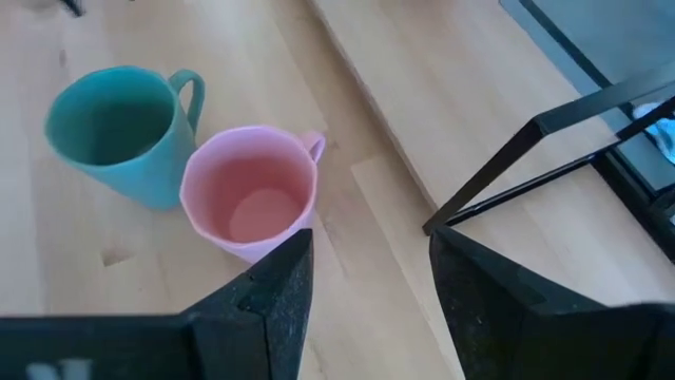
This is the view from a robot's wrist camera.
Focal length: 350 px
depth of the pink mug at (249, 177)
a: 0.164m
b: 0.295m
=> b
Does the green mug at (120, 130) appear on the left or right relative to the tool tip?
a: left
b: right
=> a
How far does the camera sit from the green mug at (120, 130)?
a: 0.591m
b: 0.296m
c: 1.179m
d: 2.350m
=> b
